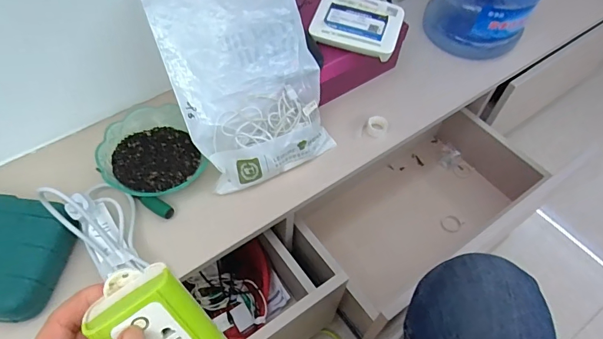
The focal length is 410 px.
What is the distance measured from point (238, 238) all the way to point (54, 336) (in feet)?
1.509

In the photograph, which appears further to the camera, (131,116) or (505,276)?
(131,116)

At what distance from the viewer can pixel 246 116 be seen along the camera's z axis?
0.657 meters

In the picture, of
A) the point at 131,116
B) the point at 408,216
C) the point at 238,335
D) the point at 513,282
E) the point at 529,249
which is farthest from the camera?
the point at 529,249

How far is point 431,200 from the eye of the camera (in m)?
1.009

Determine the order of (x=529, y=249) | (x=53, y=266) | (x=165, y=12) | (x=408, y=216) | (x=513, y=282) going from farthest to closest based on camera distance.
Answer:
(x=529, y=249) → (x=408, y=216) → (x=165, y=12) → (x=53, y=266) → (x=513, y=282)

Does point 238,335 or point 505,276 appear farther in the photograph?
point 238,335

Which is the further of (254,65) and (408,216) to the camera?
(408,216)

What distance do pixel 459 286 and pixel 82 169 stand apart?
1.944 ft

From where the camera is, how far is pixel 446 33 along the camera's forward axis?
0.941 meters

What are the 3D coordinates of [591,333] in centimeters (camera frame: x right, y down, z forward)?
(66.6, 37.8, 95.1)

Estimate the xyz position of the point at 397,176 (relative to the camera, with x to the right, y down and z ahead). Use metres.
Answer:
(0.242, 0.019, 1.041)

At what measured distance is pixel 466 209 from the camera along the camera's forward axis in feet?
3.287

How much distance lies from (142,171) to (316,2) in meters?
0.470

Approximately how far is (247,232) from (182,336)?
44.6 centimetres

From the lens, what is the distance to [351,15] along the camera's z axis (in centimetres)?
74.5

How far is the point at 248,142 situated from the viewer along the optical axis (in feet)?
2.111

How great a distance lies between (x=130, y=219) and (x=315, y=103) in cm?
34.9

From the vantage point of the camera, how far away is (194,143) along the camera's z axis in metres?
0.623

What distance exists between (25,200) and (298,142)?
0.417m

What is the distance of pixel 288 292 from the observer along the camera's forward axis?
2.643 feet

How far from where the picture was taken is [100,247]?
22.17 inches

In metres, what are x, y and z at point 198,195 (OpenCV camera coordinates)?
(-0.166, 0.041, 0.646)
